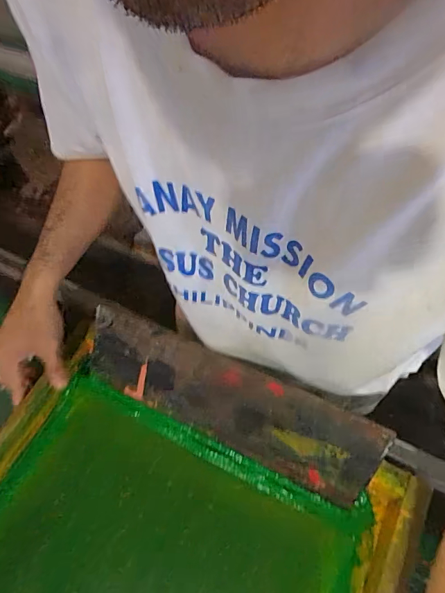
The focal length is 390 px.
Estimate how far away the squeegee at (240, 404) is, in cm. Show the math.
Opposite edges: (94, 333), (375, 473)
True span ≈ 38.6 cm
Span in pixels = √((375 − 94)² + (473 − 333)²) = 314 px
Distance from the camera = focal length × true span / span in pixels = 390 × 38.6 / 314 = 47.9 cm
